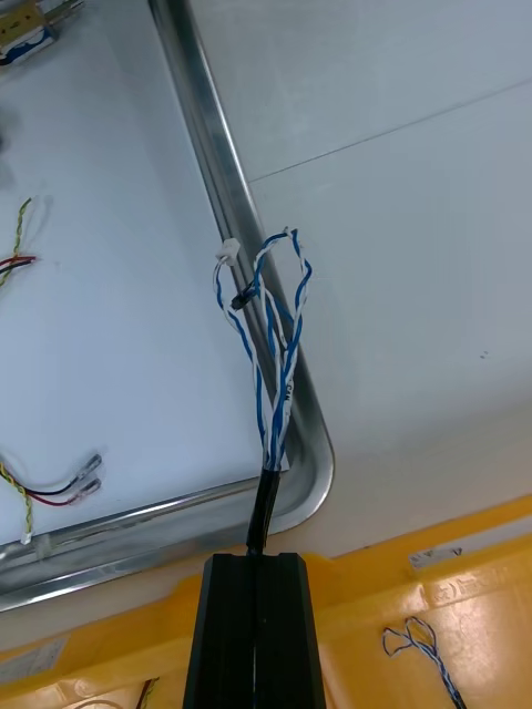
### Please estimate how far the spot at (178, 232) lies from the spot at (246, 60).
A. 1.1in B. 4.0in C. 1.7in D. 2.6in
B.

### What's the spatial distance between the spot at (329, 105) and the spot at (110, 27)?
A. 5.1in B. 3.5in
A.

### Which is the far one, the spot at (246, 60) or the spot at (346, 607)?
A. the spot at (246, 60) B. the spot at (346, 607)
A.

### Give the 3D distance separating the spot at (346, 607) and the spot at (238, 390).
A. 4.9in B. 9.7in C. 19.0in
A.

